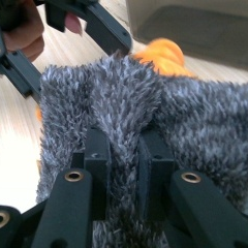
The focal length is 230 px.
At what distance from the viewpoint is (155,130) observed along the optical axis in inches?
3.59

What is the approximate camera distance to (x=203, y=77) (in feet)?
0.950

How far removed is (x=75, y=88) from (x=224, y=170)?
66mm

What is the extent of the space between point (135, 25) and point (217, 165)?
0.286 metres

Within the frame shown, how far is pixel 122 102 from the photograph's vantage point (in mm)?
83

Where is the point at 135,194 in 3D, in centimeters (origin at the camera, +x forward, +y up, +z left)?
(8.5, -2.6, -0.4)

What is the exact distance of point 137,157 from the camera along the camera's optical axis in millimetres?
86

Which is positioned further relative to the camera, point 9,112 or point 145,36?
point 145,36

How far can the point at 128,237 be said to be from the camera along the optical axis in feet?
0.277

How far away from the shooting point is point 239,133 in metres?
0.087

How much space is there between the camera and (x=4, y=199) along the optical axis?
0.675 ft

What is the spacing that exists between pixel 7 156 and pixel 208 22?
273mm

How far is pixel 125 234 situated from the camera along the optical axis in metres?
0.084

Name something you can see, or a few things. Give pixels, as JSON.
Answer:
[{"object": "toy", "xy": [159, 54]}]

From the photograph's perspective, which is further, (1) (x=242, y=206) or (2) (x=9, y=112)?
(2) (x=9, y=112)

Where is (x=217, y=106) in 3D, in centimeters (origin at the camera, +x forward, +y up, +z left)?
(8.6, 0.7, -3.4)

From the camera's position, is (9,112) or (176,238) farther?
(9,112)

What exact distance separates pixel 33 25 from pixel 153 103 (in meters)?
0.146
